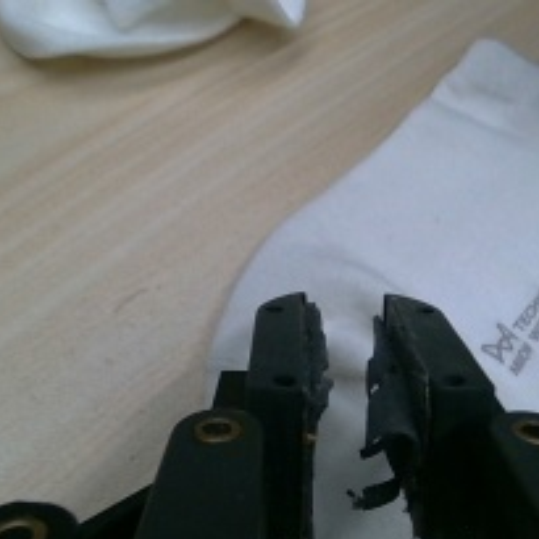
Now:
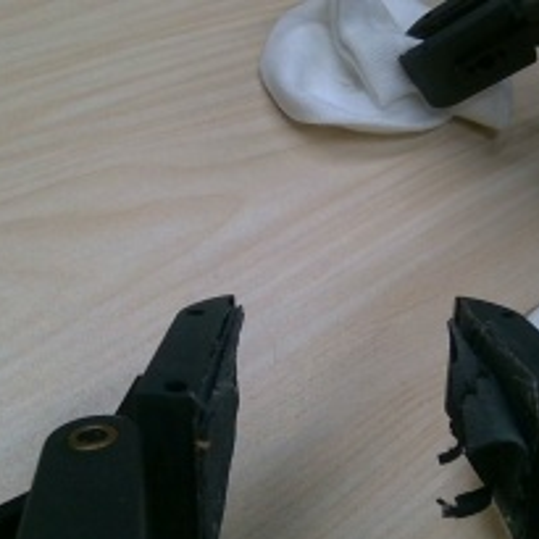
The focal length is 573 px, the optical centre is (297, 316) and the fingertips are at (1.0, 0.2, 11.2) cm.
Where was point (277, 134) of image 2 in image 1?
[6, 75]
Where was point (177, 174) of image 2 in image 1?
out of view
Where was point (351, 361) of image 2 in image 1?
[84, 345]
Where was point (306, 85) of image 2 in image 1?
[40, 9]
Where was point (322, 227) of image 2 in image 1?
[58, 182]
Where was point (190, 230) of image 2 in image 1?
out of view
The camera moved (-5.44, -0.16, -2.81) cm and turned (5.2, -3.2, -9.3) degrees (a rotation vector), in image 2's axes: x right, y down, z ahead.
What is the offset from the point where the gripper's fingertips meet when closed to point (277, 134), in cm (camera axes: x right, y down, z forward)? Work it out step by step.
Match in image 1: (6, 75)
Lens distortion: small
Without the rotation = (6, 75) rotated by (-5.2, 3.2, 9.3) degrees = (90, 101)
Parallax in x = 90 − 277 = -187 px
Pixels from centre = 90 − 297 = -207 px
Depth = (focal length × move right − pixels from centre × move ahead) ÷ parallax = (573 × (-5.44) − (-207) × (-2.81)) ÷ (-187) = (-3117.12 − 581.67) ÷ (-187) = -3698.79 ÷ (-187) = 19.8 cm
Right of the camera = (x − centre x) × depth ÷ focal length = (277 − 297) × 19.8 ÷ 573 = -0.7 cm
Down from the camera = (y − centre y) × depth ÷ focal length = (134 − 316) × 19.8 ÷ 573 = -6.3 cm
From the fingertips = (right, down, depth) − fingertips = (-0.7, -6.3, 19.8) − (1.0, 0.2, 11.2) = (-1.7, -6.5, 8.6) cm
Between the fingers? no
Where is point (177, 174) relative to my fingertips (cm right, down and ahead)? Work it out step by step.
Match in image 1: out of view, so can't triangulate
Depth by eye ≈ 17.5 cm
Right of the camera = (x − centre x) × depth ÷ focal length = (177 − 297) × 17.5 ÷ 573 = -3.7 cm
Down from the camera = (y − centre y) × depth ÷ focal length = (174 − 316) × 17.5 ÷ 573 = -4.3 cm
From the fingertips = (right, down, depth) − fingertips = (-3.7, -4.3, 17.5) − (1.0, 0.2, 11.2) = (-4.7, -4.5, 6.3) cm
Between the fingers? no
